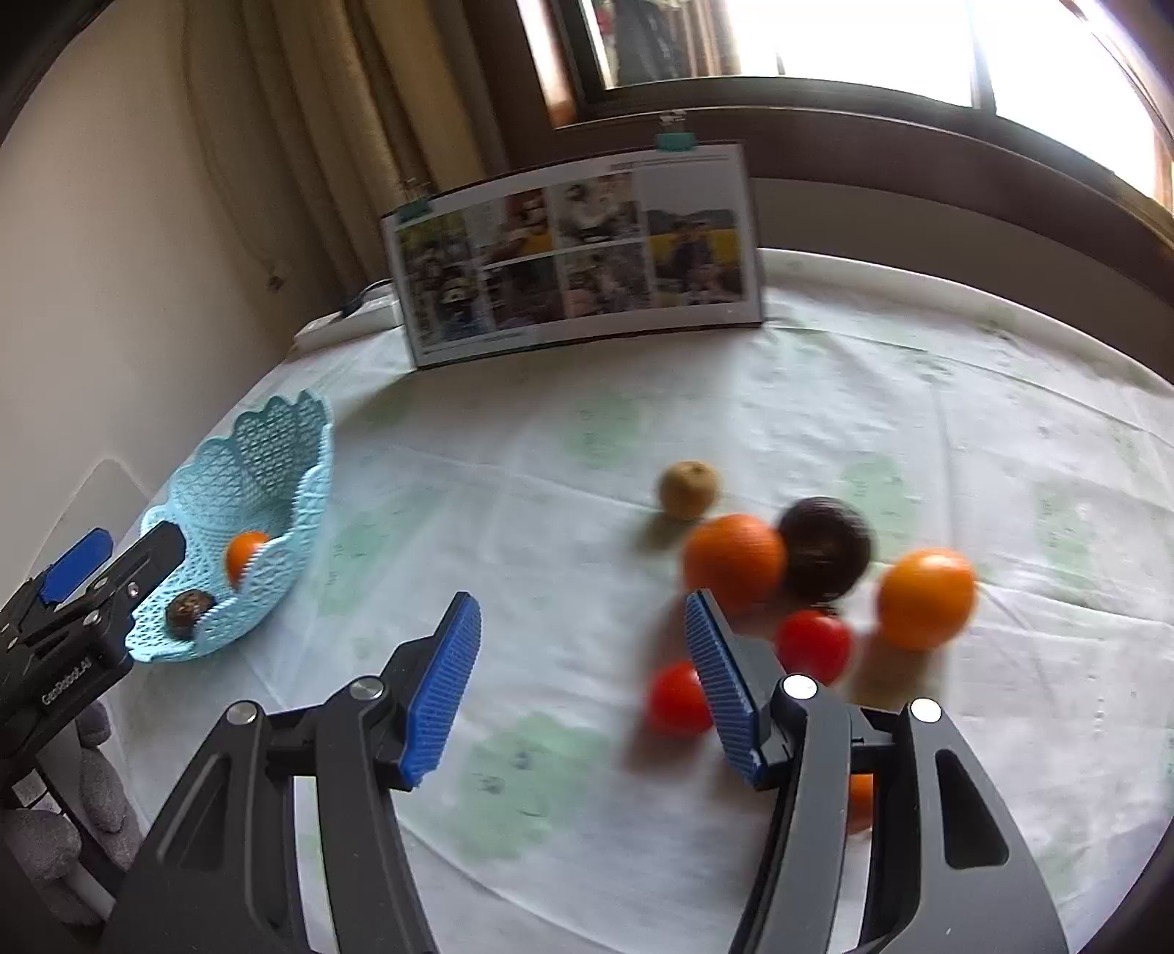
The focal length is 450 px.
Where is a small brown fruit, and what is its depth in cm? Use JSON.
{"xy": [690, 485], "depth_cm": 18.6}
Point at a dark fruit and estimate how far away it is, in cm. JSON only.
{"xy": [825, 534], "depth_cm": 14.9}
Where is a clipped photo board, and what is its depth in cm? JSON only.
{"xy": [625, 243], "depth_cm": 29.3}
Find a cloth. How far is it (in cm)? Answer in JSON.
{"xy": [585, 809], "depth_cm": 12.2}
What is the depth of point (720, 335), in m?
0.303
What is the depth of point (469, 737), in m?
0.147
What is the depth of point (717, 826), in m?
0.108
